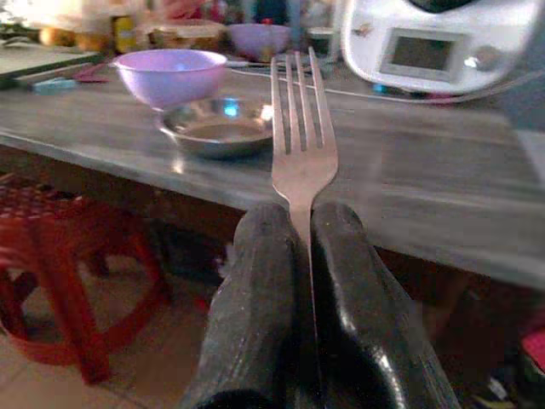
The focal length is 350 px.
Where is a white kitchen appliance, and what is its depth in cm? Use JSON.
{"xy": [430, 46], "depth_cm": 53.8}
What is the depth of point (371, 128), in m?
0.442
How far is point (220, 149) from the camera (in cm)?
32.9
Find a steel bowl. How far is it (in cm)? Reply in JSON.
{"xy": [222, 127], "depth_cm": 38.9}
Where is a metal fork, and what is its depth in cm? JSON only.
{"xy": [303, 166], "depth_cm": 11.4}
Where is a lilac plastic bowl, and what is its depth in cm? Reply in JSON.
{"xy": [163, 78], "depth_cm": 40.0}
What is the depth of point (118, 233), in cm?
79.3
